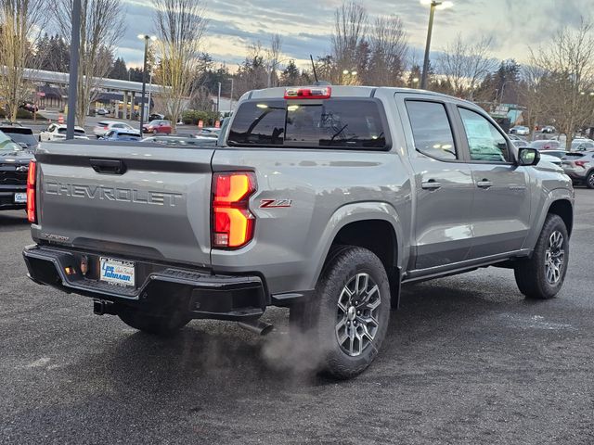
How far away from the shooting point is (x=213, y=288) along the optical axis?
3.30 meters

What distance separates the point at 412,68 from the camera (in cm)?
4300

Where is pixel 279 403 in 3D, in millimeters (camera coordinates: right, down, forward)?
(-101, 1069, 3697)

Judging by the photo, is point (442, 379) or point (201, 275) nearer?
point (201, 275)

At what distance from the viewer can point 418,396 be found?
3.88 m

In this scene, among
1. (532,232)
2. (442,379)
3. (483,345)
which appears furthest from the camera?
(532,232)

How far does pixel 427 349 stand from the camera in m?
4.77

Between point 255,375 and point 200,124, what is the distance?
57.4 metres

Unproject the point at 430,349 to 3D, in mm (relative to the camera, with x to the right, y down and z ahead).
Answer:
(1018, 968, 4797)

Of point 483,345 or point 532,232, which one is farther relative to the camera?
point 532,232

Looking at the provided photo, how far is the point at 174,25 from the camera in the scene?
32.3m

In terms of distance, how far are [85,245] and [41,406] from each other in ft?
3.18

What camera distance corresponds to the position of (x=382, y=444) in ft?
10.6

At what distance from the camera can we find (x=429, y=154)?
4770 millimetres

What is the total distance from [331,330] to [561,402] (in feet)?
4.87

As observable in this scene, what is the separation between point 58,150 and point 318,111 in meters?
2.01

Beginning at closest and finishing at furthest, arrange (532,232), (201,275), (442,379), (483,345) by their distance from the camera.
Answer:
(201,275) → (442,379) → (483,345) → (532,232)

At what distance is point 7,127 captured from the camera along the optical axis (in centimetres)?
1393

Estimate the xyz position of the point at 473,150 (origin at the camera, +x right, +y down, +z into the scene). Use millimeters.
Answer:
(1496, -609, 5309)

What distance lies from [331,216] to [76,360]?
2034mm

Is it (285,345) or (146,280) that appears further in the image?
(285,345)

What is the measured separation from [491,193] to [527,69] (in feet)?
160

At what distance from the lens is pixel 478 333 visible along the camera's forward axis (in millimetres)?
5281
